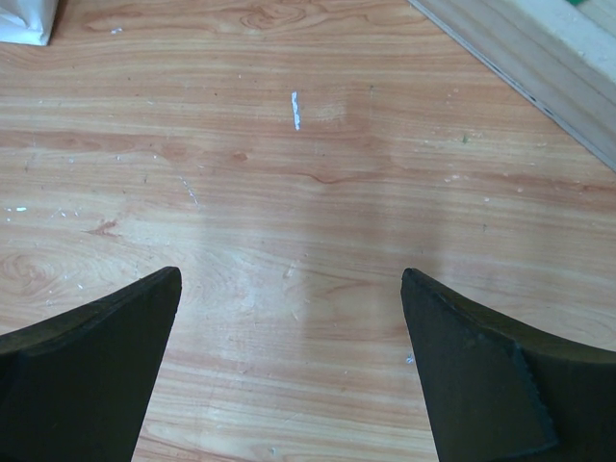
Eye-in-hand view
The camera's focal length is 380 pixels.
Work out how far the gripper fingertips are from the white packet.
28.5 cm.
